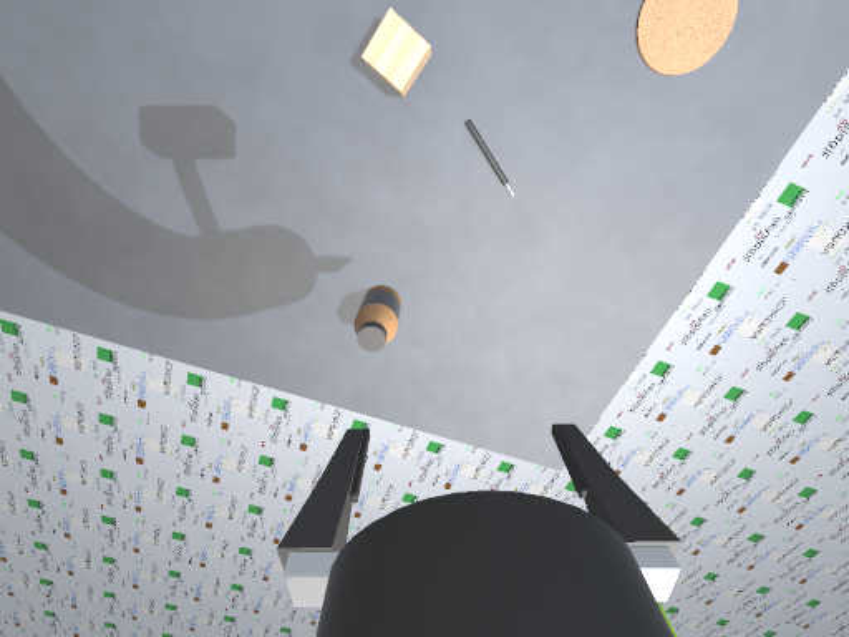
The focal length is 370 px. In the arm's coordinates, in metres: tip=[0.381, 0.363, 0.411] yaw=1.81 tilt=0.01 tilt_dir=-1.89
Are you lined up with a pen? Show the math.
Pen: at (488, 155)
Going straight down, the gripper lands at: (439, 234)
Error right in the picture ~ 0.053 m
Error up in the picture ~ 0.085 m
Picture right, in the arm's axes = (cos(yaw), sin(yaw)) = (cos(1.81), sin(1.81)) = (-0.237, 0.972)
Picture up, in the arm's axes = (-sin(yaw), cos(yaw)) = (-0.972, -0.237)
Move = error right * picture right + error up * picture up = 0.053 * (-0.237, 0.972) + 0.085 * (-0.972, -0.237) = (-0.095, 0.031) m
Target = tip + move = (0.381, 0.363) + (-0.095, 0.031) = (0.286, 0.394) m
Length of the move = sqrt((-0.095)**2 + 0.031**2) = 0.100 m
Lined up (within 0.02 m)? 0.100 >= 0.02, so no
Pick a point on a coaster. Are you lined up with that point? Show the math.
Coaster: at (682, 32)
Going straight down, the gripper lands at: (439, 234)
Error right in the picture ~ 0.231 m
Error up in the picture ~ 0.184 m
Picture right, in the arm's axes = (cos(yaw), sin(yaw)) = (cos(1.81), sin(1.81)) = (-0.237, 0.972)
Picture up, in the arm's axes = (-sin(yaw), cos(yaw)) = (-0.972, -0.237)
Move = error right * picture right + error up * picture up = 0.231 * (-0.237, 0.972) + 0.184 * (-0.972, -0.237) = (-0.234, 0.181) m
Target = tip + move = (0.381, 0.363) + (-0.234, 0.181) = (0.147, 0.544) m
Length of the move = sqrt((-0.234)**2 + 0.181**2) = 0.296 m
Lined up (within 0.02 m)? 0.296 >= 0.02, so no
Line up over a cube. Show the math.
Cube: at (397, 52)
Going straight down, the gripper lands at: (439, 234)
Error right in the picture ~ -0.035 m
Error up in the picture ~ 0.171 m
Picture right, in the arm's axes = (cos(yaw), sin(yaw)) = (cos(1.81), sin(1.81)) = (-0.237, 0.972)
Picture up, in the arm's axes = (-sin(yaw), cos(yaw)) = (-0.972, -0.237)
Move = error right * picture right + error up * picture up = -0.035 * (-0.237, 0.972) + 0.171 * (-0.972, -0.237) = (-0.158, -0.075) m
Target = tip + move = (0.381, 0.363) + (-0.158, -0.075) = (0.223, 0.288) m
Length of the move = sqrt((-0.158)**2 + (-0.075)**2) = 0.175 m
Lined up before the move (within 0.02 m)? 0.175 >= 0.02, so no
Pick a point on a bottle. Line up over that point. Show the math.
Bottle: at (377, 317)
Going straight down, the gripper lands at: (439, 234)
Error right in the picture ~ -0.069 m
Error up in the picture ~ -0.069 m
Picture right, in the arm's axes = (cos(yaw), sin(yaw)) = (cos(1.81), sin(1.81)) = (-0.237, 0.972)
Picture up, in the arm's axes = (-sin(yaw), cos(yaw)) = (-0.972, -0.237)
Move = error right * picture right + error up * picture up = -0.069 * (-0.237, 0.972) + (-0.069) * (-0.972, -0.237) = (0.083, -0.051) m
Target = tip + move = (0.381, 0.363) + (0.083, -0.051) = (0.464, 0.312) m
Length of the move = sqrt(0.083**2 + (-0.051)**2) = 0.097 m
Lined up before the move (within 0.02 m)? 0.097 >= 0.02, so no
